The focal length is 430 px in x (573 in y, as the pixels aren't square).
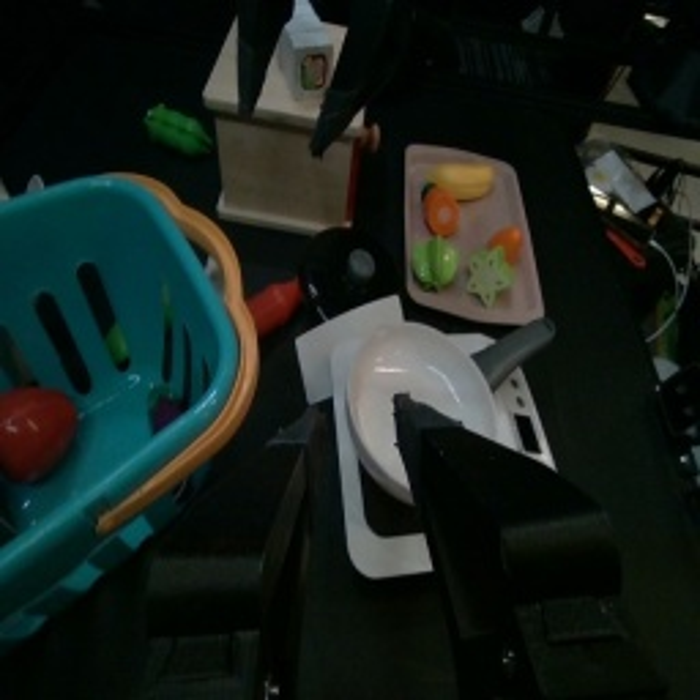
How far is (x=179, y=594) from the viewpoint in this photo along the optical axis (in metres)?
0.069

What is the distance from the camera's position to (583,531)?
7.3 centimetres

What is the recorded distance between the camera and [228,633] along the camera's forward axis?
6.9 cm

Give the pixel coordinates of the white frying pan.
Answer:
(411, 384)

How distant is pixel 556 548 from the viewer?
0.072 m

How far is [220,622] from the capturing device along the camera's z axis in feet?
0.226
